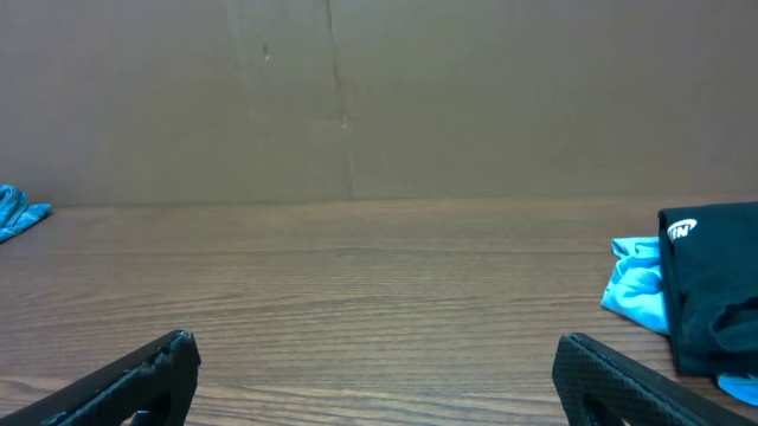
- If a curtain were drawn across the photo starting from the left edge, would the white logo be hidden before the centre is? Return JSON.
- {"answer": "no"}
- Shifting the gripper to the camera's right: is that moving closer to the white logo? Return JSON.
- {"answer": "yes"}
